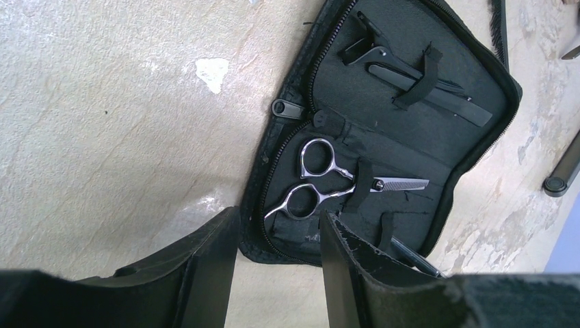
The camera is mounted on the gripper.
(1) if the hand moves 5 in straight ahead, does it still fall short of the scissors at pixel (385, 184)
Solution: no
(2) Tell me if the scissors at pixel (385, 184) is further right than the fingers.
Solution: yes
